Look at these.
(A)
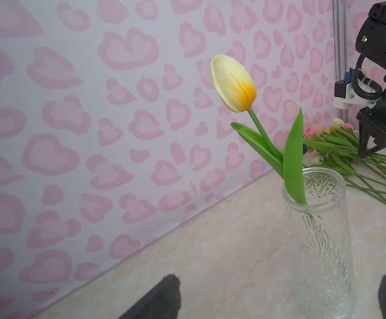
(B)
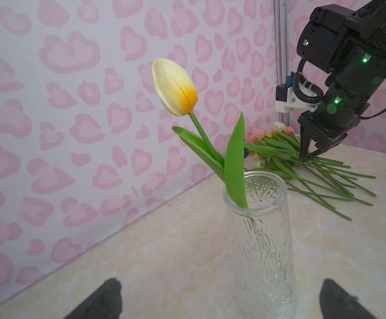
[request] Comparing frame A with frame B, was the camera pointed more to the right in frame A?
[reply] no
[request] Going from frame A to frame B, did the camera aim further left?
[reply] no
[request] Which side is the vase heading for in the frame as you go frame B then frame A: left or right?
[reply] right
